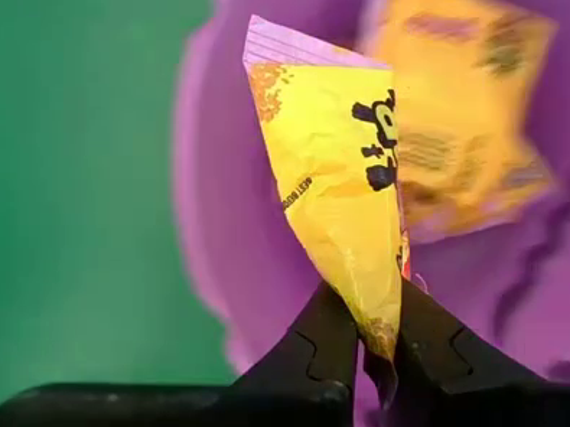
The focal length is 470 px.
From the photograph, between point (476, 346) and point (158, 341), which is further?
point (158, 341)

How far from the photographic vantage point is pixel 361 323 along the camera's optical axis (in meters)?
0.080

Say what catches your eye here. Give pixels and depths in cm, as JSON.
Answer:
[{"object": "yellow candy packet", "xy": [329, 178], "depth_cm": 8.4}]

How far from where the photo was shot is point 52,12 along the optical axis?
217 millimetres

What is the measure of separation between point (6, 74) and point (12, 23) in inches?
0.91

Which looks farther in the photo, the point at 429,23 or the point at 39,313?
the point at 39,313

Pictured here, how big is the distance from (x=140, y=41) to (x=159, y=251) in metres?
0.102

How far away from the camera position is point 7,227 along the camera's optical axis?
0.754 feet

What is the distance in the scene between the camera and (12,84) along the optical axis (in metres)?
0.221

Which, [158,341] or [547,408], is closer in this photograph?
[547,408]

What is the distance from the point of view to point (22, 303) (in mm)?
235

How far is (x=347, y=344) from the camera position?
0.071 m

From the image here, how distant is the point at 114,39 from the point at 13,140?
0.223 feet

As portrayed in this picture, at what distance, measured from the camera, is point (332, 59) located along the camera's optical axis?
3.64 inches

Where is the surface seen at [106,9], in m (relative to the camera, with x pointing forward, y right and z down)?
(0.218, -0.083, -0.095)

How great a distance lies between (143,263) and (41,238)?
0.166 feet

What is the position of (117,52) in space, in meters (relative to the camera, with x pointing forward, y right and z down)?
(0.221, -0.079, -0.076)

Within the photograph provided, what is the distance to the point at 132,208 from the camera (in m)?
0.232
